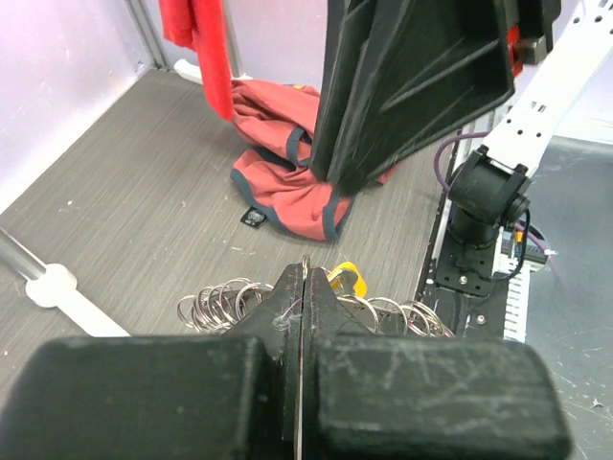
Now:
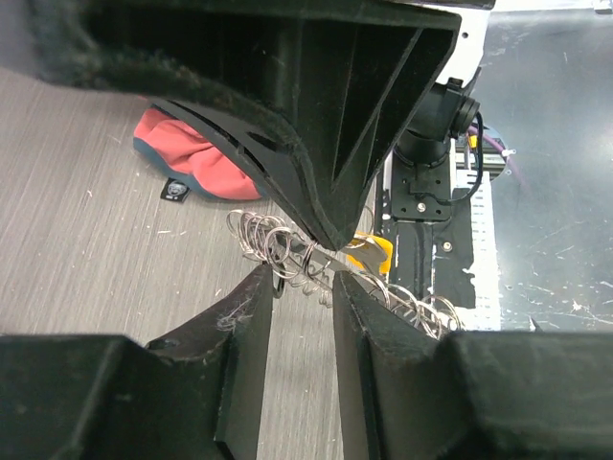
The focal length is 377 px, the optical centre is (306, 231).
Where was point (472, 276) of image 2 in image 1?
hidden
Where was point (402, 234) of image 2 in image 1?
[442, 299]
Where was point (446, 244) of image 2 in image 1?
[480, 317]
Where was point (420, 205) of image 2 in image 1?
[462, 278]
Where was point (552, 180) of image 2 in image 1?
[588, 285]
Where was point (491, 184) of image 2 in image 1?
[530, 276]
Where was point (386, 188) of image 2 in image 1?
[434, 257]
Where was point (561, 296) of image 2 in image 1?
[583, 391]
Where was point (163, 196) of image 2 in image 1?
[242, 220]
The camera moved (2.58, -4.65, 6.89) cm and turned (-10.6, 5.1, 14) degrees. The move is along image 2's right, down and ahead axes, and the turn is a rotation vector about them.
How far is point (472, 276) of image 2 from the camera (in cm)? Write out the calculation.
In image 1: hidden, so can't triangulate
Depth ≈ 41.1 cm
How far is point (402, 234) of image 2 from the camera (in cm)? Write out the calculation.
In image 1: (442, 299)
Lens distortion: small
Corrected for the turn = (442, 299) rotated by (10.6, -5.1, -14) degrees = (408, 199)
Parallax in y = 199 - 234 = -35 px
Pixels from centre = 199 - 231 = -32 px
Depth = (focal length × move down - pixels from centre × move ahead) / parallax = (377 × (-4.65) - (-32) × 6.89) / (-35) = (-1753.05 - (-220.48)) / (-35) = -1532.57 / (-35) = 43.8 cm
